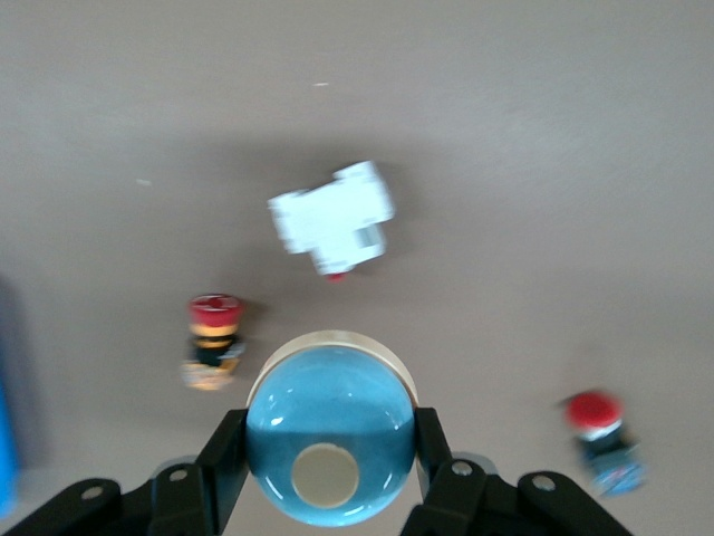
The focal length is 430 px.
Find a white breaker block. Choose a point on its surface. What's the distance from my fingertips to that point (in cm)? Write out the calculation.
Where the fingertips would meet: pixel (331, 427), depth ~ 16.4 cm
White breaker block: pixel (333, 218), depth ~ 30.7 cm
Forward = object depth - fingertip depth = 30.7 - 16.4 = 14.3 cm
Right of the fingertips ~ -0.8 cm
Down from the fingertips ~ -9.6 cm
Distance = sqrt(forward**2 + right**2 + down**2) = sqrt(14.3**2 + (-0.8)**2 + (-9.6)**2) = 17.2 cm
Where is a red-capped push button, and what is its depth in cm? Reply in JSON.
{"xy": [213, 338], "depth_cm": 35.2}
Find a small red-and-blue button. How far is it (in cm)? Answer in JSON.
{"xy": [600, 438], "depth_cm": 33.5}
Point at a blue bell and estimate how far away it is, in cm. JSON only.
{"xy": [330, 430], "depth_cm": 12.5}
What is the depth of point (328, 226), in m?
0.309
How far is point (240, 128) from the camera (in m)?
0.332
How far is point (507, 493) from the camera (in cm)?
11.0
